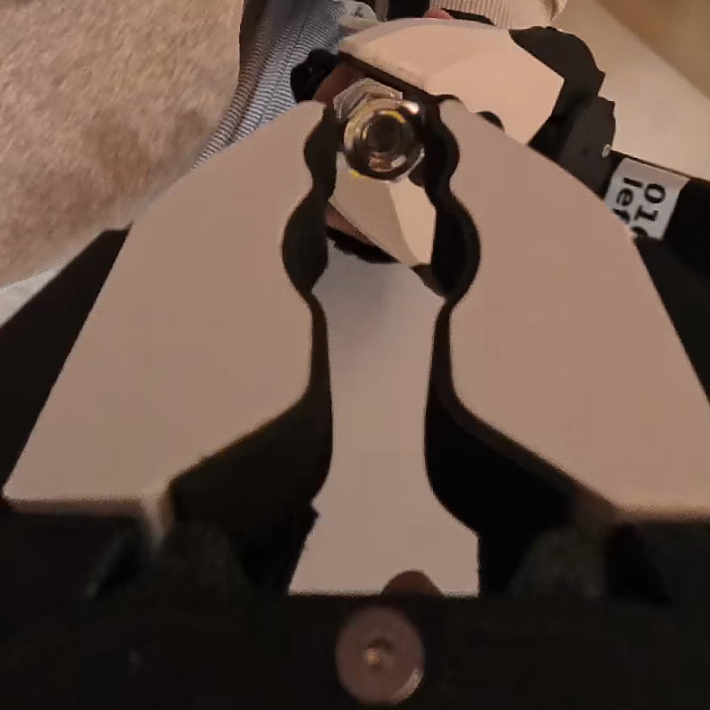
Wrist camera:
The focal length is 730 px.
For point (x=143, y=175) versus point (x=689, y=423), closer to the camera is point (x=689, y=423).
Point (x=371, y=505) appears at a camera distance of thirty-seven centimetres.
The depth of point (x=388, y=459) is thirty-seven centimetres.
Seen from the camera, point (x=483, y=662) lies at a depth of six centimetres.
Along the camera's viewing axis, point (x=641, y=541) is seven centimetres out.
A straight line from point (x=388, y=459) to point (x=483, y=662) would be thirty-one centimetres long.
